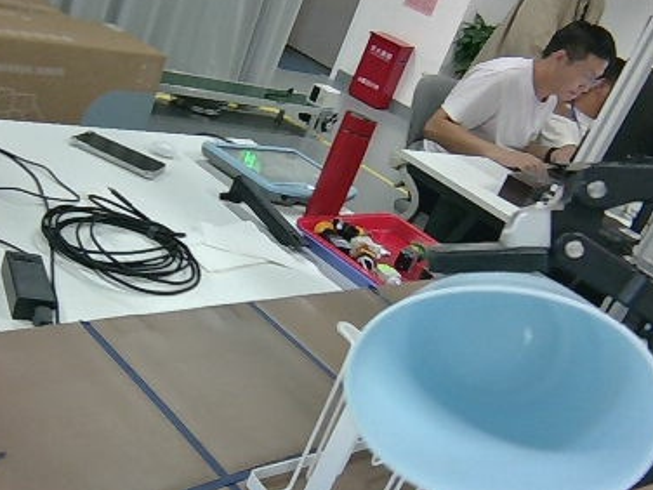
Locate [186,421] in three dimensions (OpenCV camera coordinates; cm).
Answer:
(-12.8, 16.1, 72.5)

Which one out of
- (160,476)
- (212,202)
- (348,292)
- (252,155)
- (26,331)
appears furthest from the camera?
(252,155)

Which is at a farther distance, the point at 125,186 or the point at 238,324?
the point at 125,186

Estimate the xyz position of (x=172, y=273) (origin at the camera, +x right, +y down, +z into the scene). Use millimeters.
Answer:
(-217, 40, 1124)

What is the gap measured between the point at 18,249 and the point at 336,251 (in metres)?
0.545

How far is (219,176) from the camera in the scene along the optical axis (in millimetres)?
1557

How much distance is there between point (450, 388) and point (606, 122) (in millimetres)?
1215

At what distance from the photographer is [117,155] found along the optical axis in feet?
4.680

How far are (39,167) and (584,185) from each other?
114.0cm

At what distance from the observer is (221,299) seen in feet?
3.676

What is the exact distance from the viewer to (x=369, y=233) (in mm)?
1524

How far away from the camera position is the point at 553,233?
28.1cm

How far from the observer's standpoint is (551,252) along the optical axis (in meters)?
0.281

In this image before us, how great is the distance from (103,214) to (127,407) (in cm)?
53.2

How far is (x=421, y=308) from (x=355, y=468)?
54.1 cm

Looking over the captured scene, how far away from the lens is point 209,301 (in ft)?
3.602

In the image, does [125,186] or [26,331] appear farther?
[125,186]

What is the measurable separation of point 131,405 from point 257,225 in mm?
731

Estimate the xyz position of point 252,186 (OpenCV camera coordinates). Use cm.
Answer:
(-13.5, -10.6, 147.1)

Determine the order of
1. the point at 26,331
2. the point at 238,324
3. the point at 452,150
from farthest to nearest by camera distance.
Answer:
the point at 452,150 → the point at 238,324 → the point at 26,331

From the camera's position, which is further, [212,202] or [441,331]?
[212,202]

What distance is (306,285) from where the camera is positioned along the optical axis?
1.268 meters

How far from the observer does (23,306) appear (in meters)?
0.880
